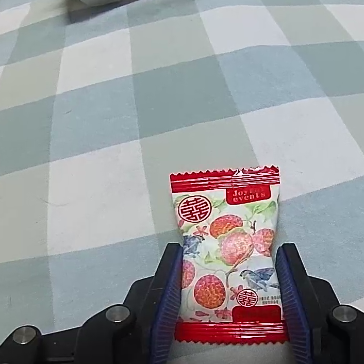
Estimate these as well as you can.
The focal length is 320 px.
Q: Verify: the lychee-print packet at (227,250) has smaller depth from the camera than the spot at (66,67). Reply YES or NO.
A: YES
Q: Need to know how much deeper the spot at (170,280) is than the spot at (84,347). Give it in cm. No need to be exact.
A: about 3 cm
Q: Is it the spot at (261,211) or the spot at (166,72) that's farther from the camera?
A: the spot at (166,72)
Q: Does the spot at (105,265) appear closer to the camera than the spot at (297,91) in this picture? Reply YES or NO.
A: YES
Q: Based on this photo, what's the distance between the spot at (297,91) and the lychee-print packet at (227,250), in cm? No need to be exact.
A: about 10 cm
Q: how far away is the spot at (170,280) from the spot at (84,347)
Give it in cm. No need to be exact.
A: about 4 cm
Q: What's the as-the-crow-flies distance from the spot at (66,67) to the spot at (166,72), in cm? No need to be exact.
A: about 7 cm
